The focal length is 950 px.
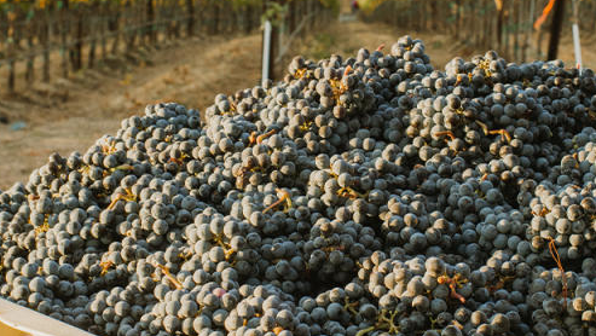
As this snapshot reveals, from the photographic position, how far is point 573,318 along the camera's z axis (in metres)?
1.67

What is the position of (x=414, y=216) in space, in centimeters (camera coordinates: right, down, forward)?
(23, 10, 187)

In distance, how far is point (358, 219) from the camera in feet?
6.22

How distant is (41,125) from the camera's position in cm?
1283

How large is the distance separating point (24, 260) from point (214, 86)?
13953mm

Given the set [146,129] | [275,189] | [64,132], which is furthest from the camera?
[64,132]

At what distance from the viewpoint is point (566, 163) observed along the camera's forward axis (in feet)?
6.77

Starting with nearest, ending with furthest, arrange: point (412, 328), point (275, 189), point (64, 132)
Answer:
point (412, 328)
point (275, 189)
point (64, 132)

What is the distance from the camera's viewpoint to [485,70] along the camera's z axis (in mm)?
2264

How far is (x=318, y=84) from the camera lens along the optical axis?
228cm

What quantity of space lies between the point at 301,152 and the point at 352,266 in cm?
41

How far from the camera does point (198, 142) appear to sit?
2.29m

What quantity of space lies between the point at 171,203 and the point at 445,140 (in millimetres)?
636

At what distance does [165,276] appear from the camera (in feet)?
6.11

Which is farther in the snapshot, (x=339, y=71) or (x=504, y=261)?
(x=339, y=71)

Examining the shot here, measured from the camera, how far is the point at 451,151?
6.99 feet

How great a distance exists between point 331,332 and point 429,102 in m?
0.73

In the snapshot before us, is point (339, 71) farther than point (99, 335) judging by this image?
Yes

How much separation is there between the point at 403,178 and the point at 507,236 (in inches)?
11.3

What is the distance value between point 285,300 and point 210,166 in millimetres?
569

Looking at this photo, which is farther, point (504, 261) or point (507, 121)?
point (507, 121)

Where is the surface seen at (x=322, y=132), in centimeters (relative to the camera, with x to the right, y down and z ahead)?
(6, -8, 220)

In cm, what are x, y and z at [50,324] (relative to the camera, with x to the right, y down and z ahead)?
(-40, 26, 161)
